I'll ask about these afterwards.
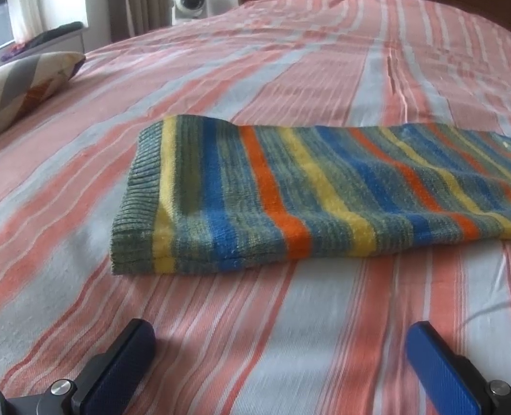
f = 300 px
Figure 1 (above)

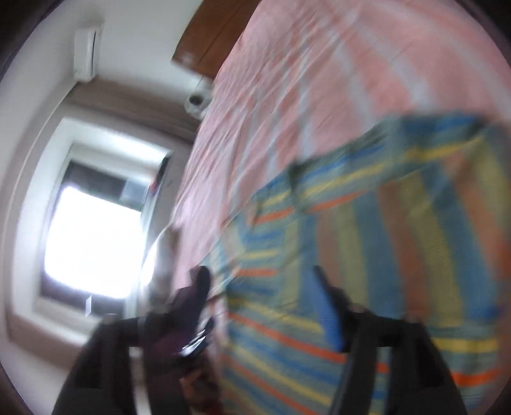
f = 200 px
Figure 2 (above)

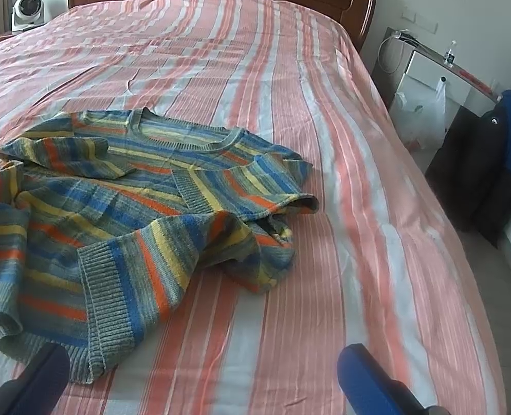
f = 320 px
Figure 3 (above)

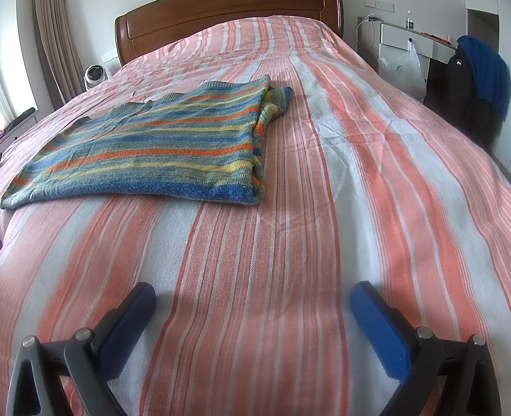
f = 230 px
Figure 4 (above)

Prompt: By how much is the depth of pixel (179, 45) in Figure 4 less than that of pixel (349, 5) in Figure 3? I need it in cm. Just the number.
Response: 25.0

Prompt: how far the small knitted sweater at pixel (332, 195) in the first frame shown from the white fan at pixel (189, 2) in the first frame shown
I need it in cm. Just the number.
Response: 210.7

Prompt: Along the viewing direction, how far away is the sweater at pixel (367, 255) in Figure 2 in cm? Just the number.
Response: 15.7

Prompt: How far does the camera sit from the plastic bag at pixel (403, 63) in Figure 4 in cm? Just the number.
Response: 100.4

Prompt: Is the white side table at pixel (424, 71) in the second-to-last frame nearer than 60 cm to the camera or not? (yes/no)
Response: No

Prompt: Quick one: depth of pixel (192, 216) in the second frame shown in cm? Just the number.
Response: 65.8

